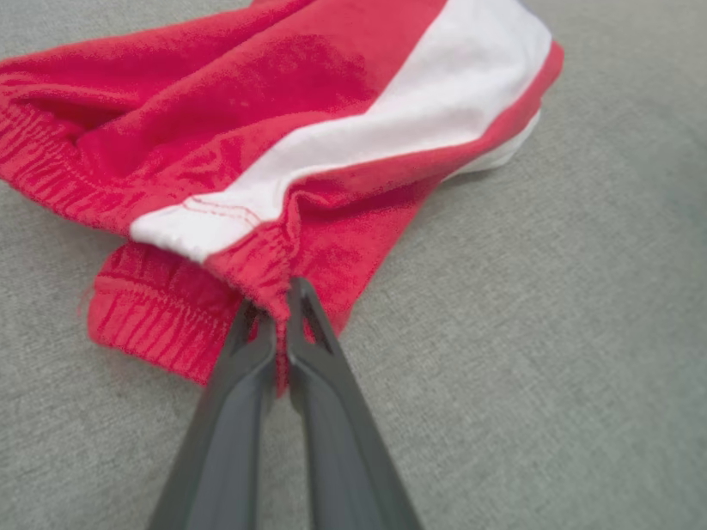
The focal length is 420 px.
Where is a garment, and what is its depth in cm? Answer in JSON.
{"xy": [245, 136], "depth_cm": 11.7}
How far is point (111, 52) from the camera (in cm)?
12.6
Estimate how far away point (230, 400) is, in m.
0.069
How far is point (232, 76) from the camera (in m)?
0.124
